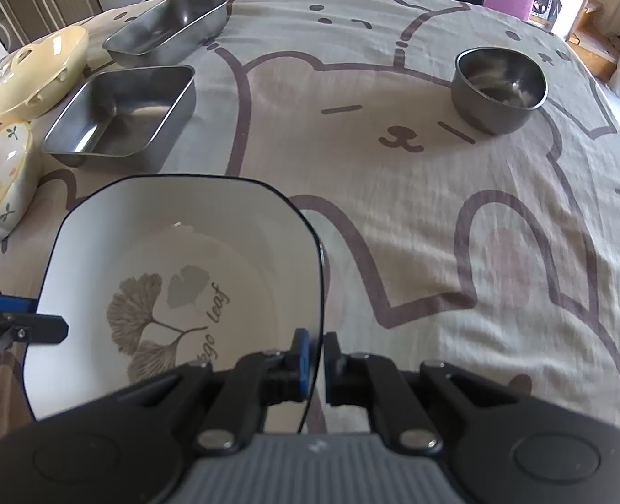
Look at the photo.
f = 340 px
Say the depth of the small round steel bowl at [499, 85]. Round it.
0.28 metres
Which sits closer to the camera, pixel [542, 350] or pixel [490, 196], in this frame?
pixel [542, 350]
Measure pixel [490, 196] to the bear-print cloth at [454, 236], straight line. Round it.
0.05 metres
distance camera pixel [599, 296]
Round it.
0.20 metres
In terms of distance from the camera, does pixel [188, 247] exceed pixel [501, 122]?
no
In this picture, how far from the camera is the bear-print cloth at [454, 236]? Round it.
0.22 metres
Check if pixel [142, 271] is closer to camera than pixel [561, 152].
yes
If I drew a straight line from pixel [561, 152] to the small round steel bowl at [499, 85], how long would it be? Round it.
0.09 metres
